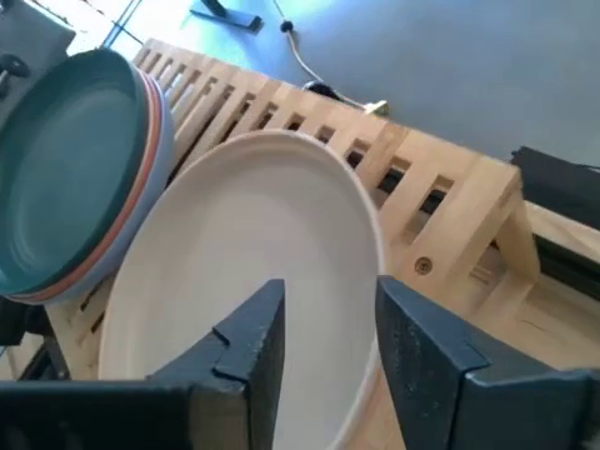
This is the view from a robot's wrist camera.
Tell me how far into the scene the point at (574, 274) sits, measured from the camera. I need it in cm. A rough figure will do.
28 cm
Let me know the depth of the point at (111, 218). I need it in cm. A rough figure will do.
25 cm
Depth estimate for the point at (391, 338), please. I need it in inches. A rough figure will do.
3 in
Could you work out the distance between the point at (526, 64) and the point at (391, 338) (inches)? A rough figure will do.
60 in
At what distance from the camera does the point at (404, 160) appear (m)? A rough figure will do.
0.20 m
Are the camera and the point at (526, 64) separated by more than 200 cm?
no
